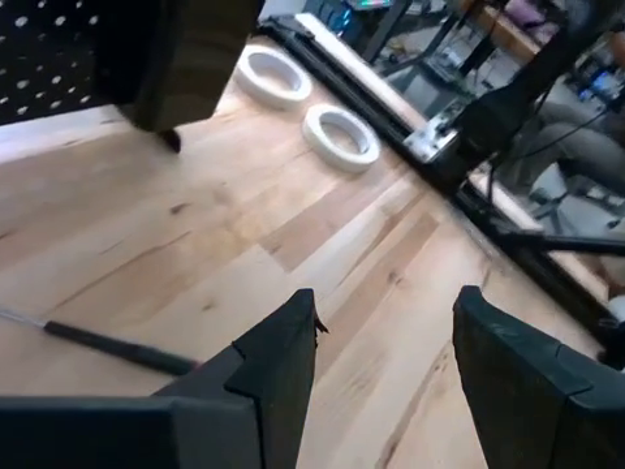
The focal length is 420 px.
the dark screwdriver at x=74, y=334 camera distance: 29.8 centimeters
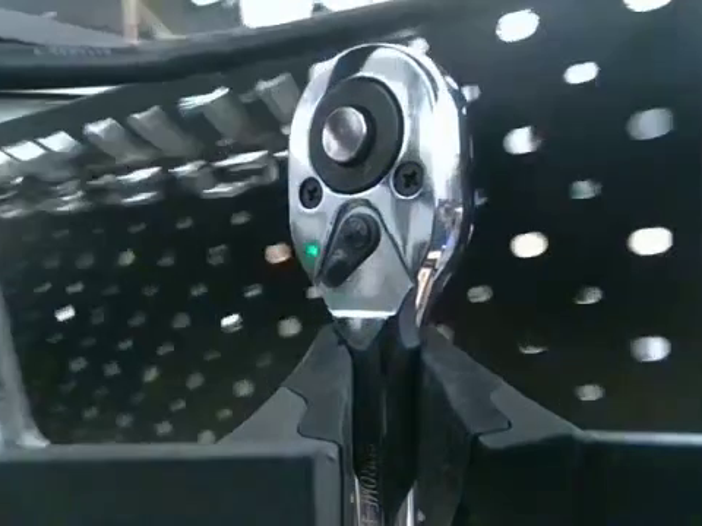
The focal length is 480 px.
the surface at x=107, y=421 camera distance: 22.1 centimeters
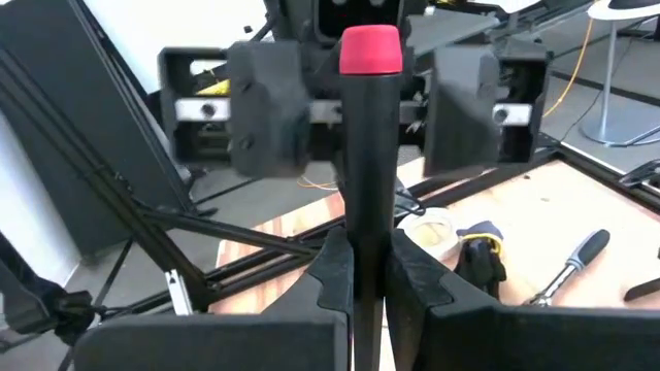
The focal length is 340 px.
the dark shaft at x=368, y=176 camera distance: 8.2 centimeters
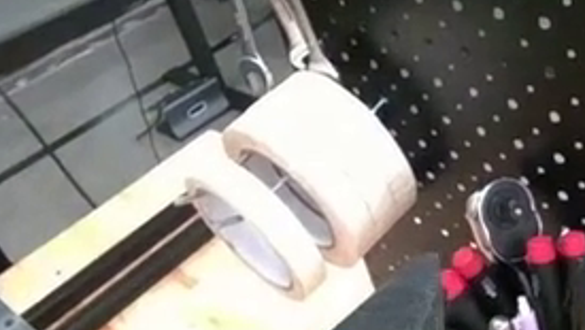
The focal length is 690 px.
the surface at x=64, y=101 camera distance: 337.2 centimeters
